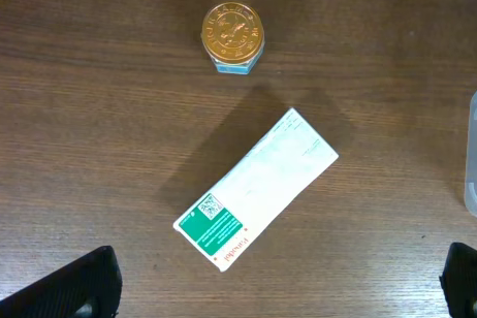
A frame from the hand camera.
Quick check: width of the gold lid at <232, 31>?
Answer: roughly 3.9 cm
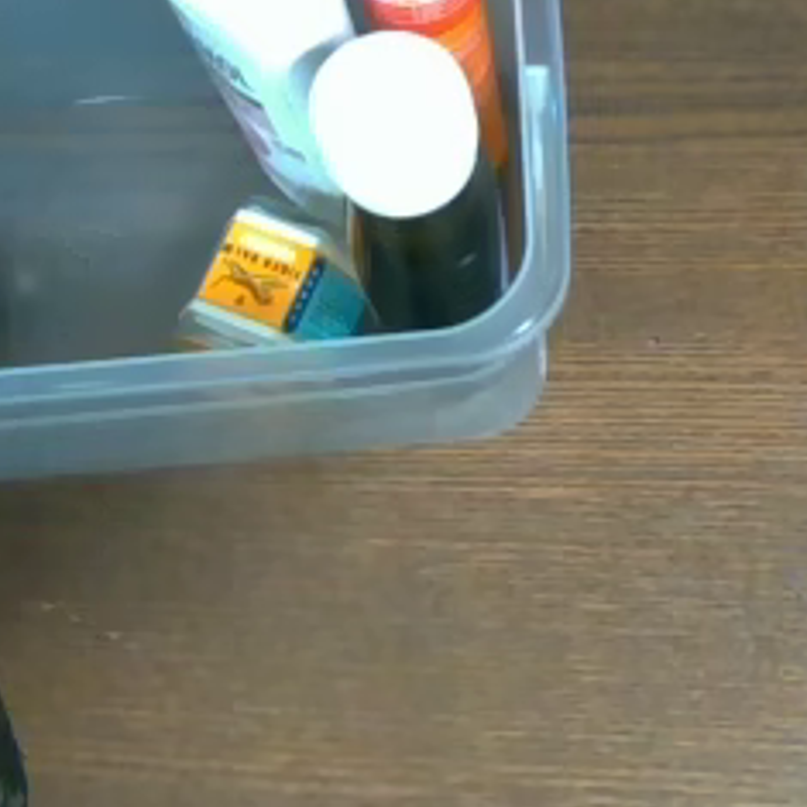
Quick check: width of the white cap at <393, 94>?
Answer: roughly 3.0 cm
